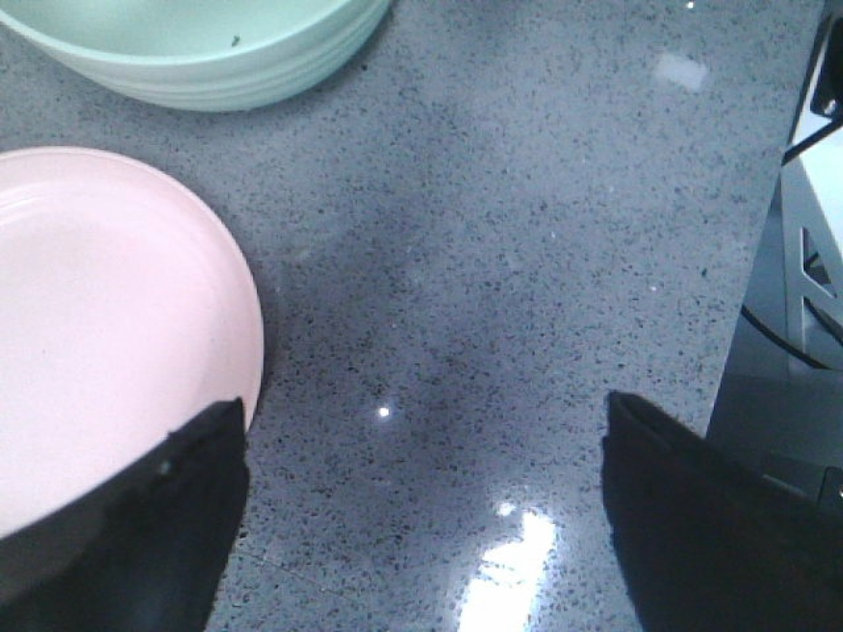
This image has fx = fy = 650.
The bowl at (206,55) is the target; the vertical direction the pink plate at (129,308) needs to travel in the image is up.
In image coordinates, the bowl at (206,55) lies on the following side of the gripper: left.
Relative to the pink plate at (129,308), the gripper is on the right.
